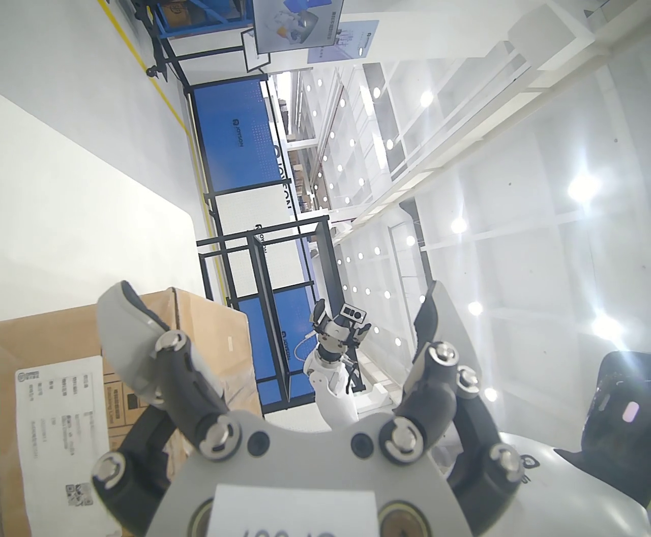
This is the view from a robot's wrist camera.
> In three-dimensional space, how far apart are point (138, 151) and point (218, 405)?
About 2.24 meters
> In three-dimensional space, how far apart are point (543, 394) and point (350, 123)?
About 6.87 meters
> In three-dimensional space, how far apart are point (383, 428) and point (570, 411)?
About 5.76 meters
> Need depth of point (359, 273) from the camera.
About 7.07 meters
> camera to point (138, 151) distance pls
About 1.71 meters
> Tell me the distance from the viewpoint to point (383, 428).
About 0.06 meters
